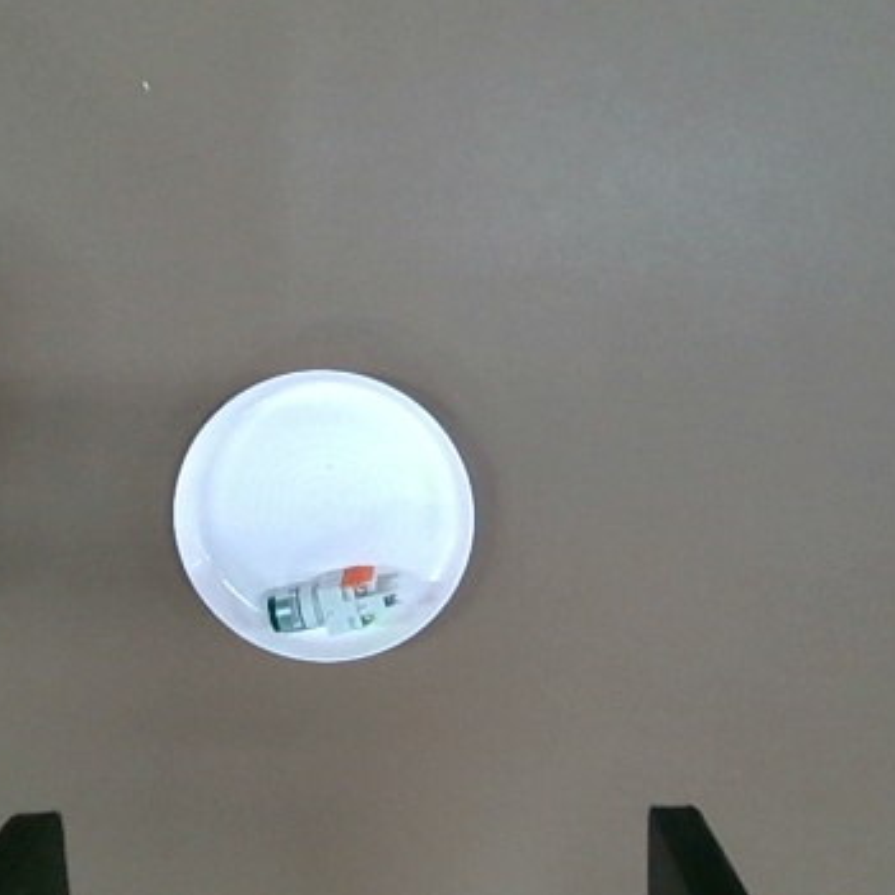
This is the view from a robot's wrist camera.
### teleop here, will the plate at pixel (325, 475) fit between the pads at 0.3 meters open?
Yes.

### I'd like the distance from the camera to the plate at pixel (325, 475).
619 millimeters.

